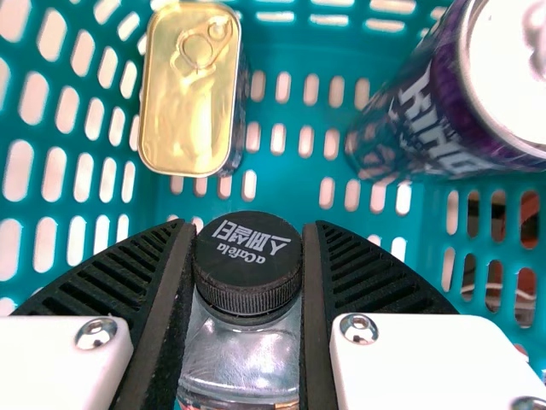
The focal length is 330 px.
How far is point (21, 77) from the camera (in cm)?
13.5
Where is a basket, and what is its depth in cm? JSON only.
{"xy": [80, 191], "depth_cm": 17.3}
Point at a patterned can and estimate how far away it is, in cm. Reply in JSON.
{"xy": [461, 110], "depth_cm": 8.7}
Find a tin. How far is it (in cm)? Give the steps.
Location: (196, 90)
Endpoints: (143, 85), (247, 94)
Apparent span = √((247 − 143)² + (94 − 85)²) = 104 px
Physical span ≈ 6.3 cm
Distance from the camera = focal length × physical span ÷ apparent span = 330 × 6.3 ÷ 104 = 20.0 cm
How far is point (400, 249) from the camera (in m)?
0.23
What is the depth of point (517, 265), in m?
0.14
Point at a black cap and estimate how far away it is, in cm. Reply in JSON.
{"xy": [247, 255], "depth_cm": 11.1}
